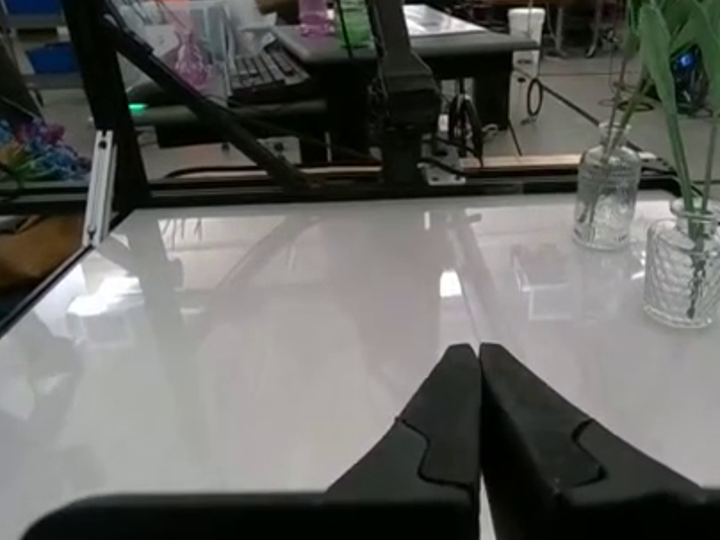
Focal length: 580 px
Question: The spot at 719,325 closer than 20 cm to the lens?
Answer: No

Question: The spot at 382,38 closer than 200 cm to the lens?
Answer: Yes

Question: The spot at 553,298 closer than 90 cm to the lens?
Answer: Yes

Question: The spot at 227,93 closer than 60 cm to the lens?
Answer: No

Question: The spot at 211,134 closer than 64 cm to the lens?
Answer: No

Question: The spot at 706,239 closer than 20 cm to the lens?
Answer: No

